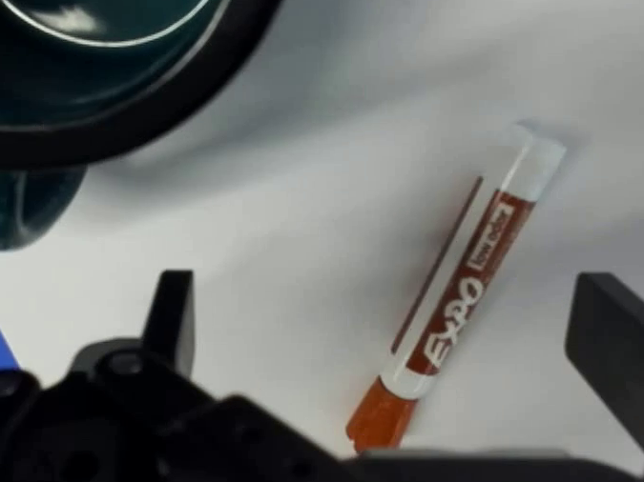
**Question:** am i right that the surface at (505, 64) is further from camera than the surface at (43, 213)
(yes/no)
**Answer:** Yes.

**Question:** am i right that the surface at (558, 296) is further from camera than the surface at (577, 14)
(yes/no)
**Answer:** Yes.

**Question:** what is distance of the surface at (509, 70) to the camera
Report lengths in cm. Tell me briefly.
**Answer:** Depth: 20.8 centimeters.

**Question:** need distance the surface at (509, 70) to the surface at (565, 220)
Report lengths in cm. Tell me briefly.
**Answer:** 5.1 centimeters

